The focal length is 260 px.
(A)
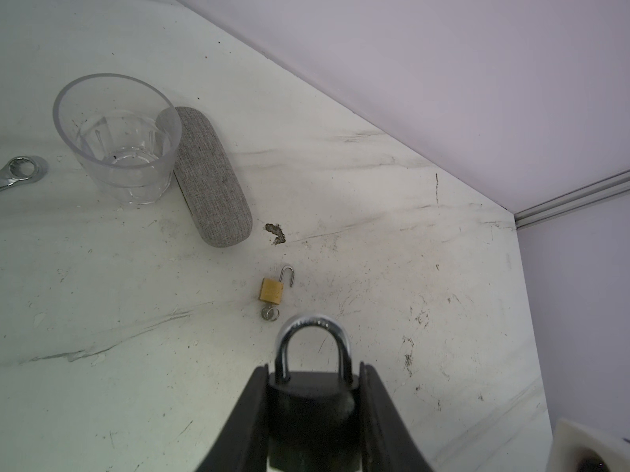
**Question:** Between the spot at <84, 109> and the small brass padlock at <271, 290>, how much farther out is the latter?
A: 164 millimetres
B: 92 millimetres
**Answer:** B: 92 millimetres

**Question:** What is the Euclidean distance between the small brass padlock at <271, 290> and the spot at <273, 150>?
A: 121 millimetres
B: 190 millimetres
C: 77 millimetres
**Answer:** B: 190 millimetres

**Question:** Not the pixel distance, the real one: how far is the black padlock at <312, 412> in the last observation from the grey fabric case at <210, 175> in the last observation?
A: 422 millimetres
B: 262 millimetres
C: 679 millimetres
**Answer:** B: 262 millimetres

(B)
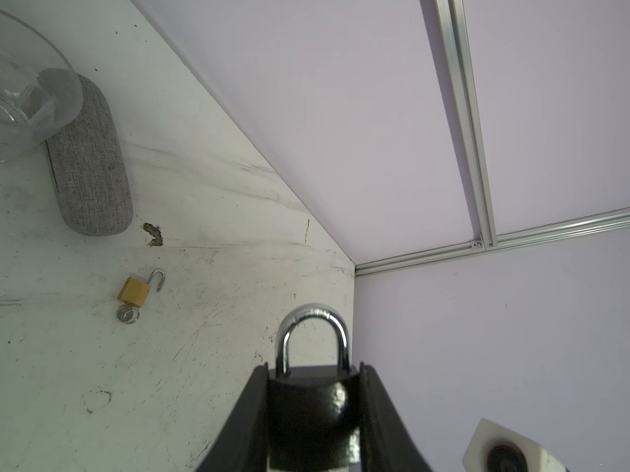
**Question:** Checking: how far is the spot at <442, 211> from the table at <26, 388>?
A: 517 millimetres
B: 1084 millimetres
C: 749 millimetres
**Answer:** C: 749 millimetres

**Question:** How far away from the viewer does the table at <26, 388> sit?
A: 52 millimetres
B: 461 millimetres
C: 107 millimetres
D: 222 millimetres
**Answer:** D: 222 millimetres

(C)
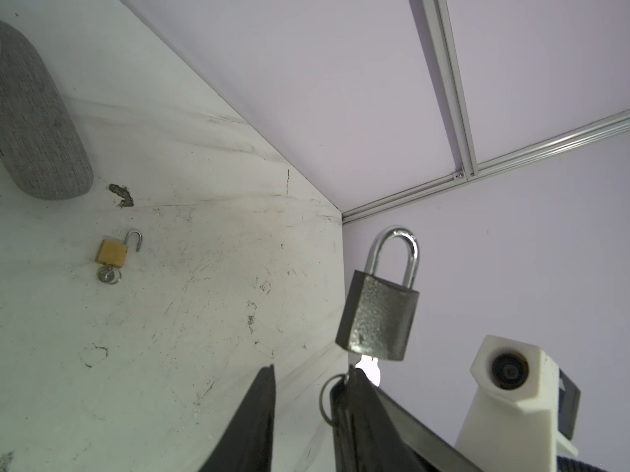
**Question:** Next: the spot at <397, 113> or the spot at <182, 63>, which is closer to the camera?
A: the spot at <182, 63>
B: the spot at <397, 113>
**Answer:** A: the spot at <182, 63>

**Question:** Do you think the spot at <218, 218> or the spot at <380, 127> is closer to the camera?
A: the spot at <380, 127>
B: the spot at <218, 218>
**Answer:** B: the spot at <218, 218>

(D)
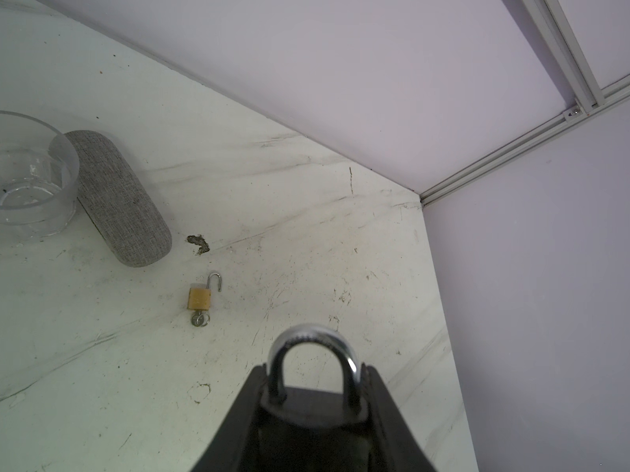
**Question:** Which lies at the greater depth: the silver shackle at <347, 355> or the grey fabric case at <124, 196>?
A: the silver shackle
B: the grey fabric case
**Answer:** B: the grey fabric case

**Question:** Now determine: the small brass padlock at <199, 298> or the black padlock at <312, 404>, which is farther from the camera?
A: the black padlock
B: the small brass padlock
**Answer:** B: the small brass padlock

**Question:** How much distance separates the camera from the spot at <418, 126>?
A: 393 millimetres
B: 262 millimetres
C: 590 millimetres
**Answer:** C: 590 millimetres

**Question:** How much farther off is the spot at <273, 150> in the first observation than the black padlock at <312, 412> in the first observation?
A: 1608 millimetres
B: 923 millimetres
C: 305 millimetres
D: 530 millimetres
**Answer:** C: 305 millimetres

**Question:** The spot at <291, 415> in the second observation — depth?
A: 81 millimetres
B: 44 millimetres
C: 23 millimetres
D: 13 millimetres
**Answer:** A: 81 millimetres

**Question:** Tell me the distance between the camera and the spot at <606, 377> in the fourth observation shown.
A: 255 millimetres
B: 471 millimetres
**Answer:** B: 471 millimetres

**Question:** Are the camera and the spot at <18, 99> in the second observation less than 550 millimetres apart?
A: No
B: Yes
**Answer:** B: Yes

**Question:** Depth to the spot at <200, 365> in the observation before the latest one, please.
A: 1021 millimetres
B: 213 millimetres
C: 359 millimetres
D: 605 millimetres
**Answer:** C: 359 millimetres

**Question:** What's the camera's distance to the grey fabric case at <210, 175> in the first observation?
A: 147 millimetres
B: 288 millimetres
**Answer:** B: 288 millimetres

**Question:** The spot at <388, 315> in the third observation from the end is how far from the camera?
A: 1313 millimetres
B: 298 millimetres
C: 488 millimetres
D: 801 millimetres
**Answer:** D: 801 millimetres

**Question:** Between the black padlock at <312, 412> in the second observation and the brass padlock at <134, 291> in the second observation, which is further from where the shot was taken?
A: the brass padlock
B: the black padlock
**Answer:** A: the brass padlock

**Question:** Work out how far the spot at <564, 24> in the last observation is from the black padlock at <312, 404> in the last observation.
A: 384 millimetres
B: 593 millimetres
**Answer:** B: 593 millimetres

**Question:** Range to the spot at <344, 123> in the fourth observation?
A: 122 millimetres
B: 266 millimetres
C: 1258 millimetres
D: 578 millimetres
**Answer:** D: 578 millimetres

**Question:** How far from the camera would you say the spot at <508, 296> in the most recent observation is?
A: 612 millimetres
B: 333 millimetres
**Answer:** A: 612 millimetres

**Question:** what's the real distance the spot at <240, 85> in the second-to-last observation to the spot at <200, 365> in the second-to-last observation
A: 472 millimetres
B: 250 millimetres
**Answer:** A: 472 millimetres

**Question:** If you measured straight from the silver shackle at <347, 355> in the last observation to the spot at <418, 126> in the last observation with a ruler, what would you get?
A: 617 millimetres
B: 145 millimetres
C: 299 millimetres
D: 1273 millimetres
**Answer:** A: 617 millimetres

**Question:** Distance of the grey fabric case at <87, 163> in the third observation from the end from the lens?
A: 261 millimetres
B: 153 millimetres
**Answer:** A: 261 millimetres

